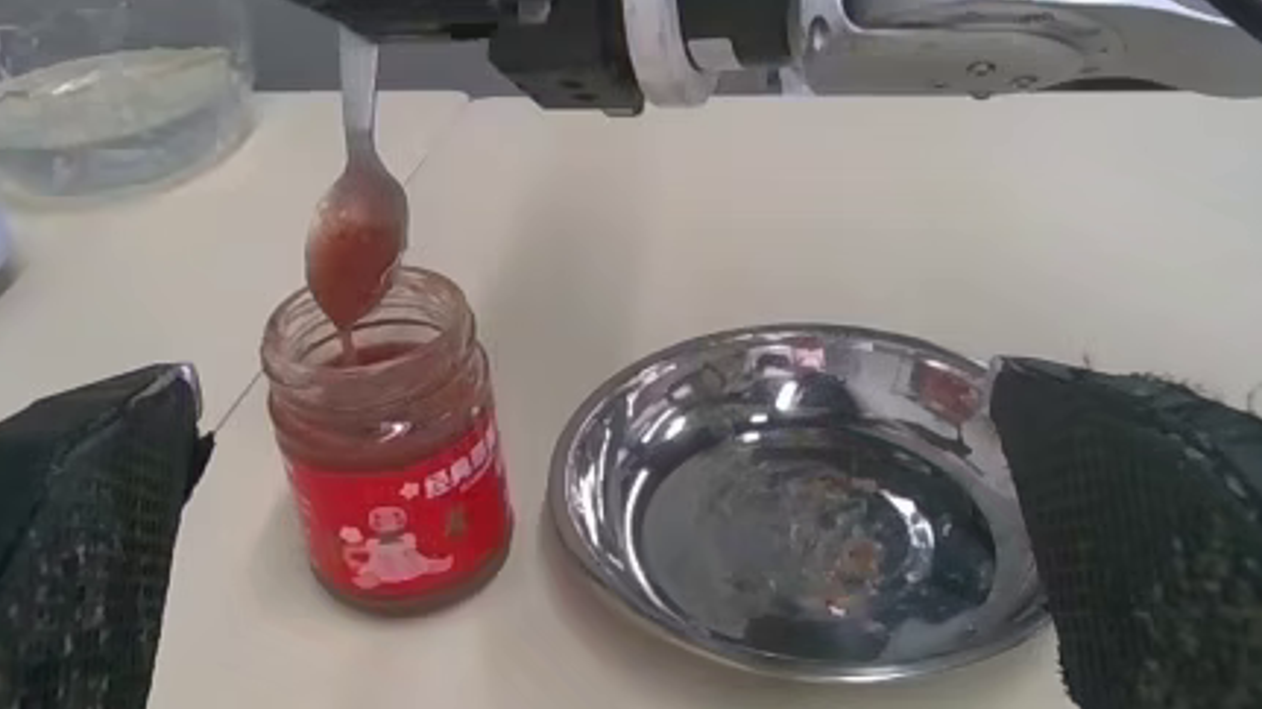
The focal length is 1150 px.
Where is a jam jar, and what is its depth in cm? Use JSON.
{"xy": [385, 420], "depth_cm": 27.4}
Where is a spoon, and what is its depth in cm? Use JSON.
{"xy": [352, 253], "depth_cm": 27.7}
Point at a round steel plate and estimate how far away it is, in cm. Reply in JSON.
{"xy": [786, 493], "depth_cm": 32.0}
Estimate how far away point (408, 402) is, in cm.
27.4
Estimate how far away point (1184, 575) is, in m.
0.072
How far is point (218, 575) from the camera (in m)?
0.331
